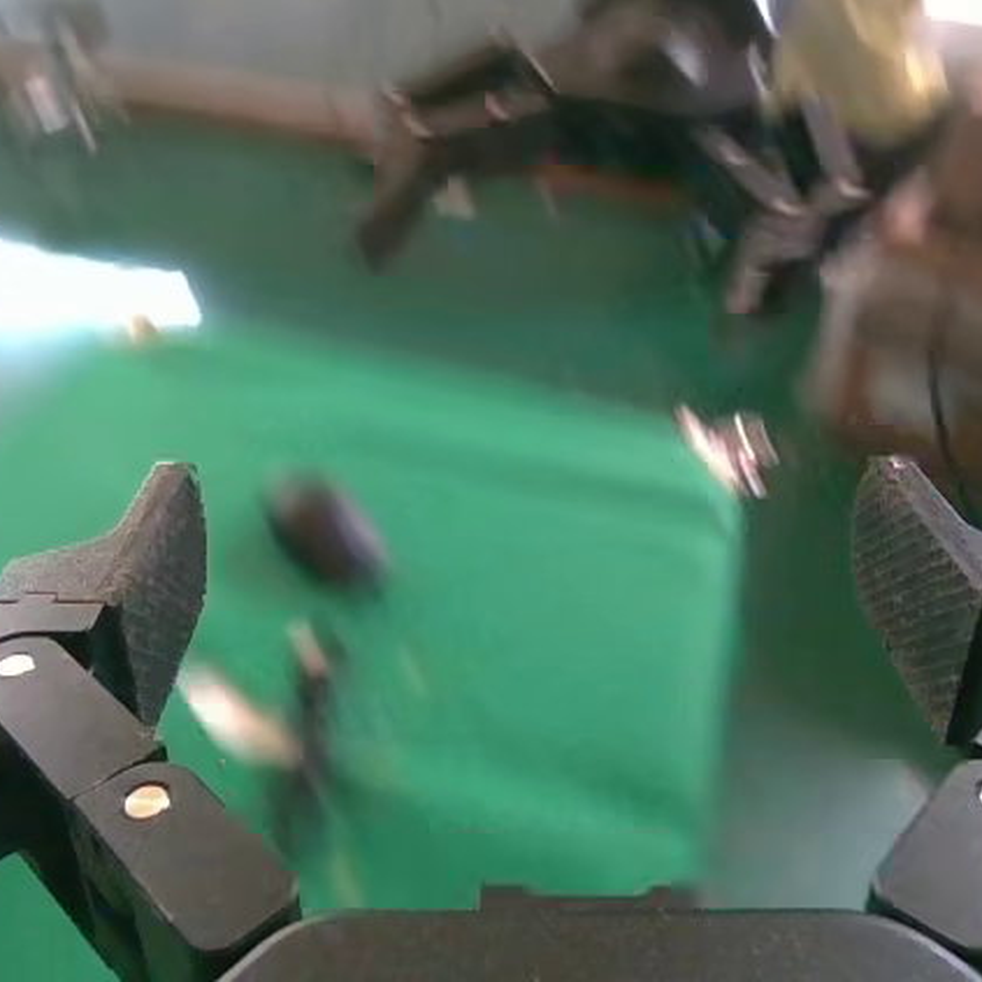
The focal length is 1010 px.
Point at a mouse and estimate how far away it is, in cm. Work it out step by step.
Position in the image: (323, 532)
Endpoints: (278, 485), (379, 587)
Size in the image = sqrt((379 - 278)^2 + (587 - 485)^2) = 144 px
True size: about 7.3 cm
Distance from the camera = focal length * true size / size in the image = 1010 * 7.3 / 144 = 51.2 cm
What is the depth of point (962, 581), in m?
0.122
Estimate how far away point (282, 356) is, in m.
0.591
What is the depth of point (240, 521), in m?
0.512
